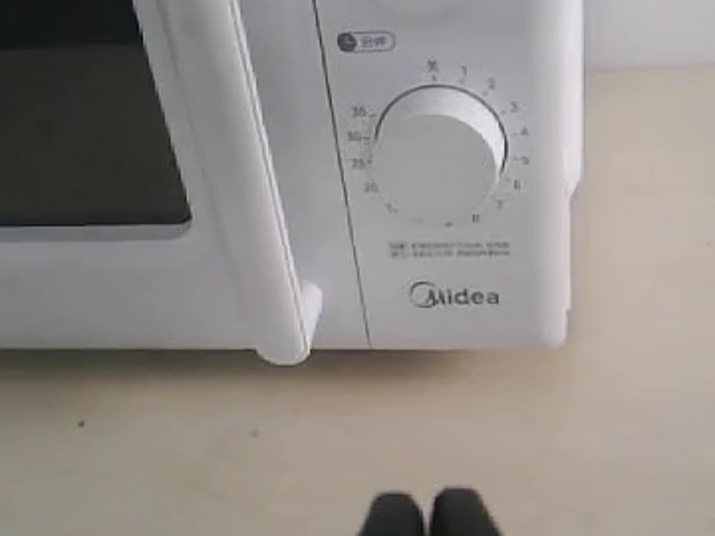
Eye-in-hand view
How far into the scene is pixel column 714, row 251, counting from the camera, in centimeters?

I'd say 46.8 cm.

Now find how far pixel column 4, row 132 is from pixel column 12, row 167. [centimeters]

Approximately 1.5 cm.

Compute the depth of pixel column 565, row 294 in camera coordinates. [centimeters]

I'd estimate 38.5 cm.

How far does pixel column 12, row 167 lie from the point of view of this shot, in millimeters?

I'd say 382 mm.

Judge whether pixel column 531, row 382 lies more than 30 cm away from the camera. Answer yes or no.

Yes.

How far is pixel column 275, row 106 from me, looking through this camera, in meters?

Roughly 0.347 m from the viewpoint.

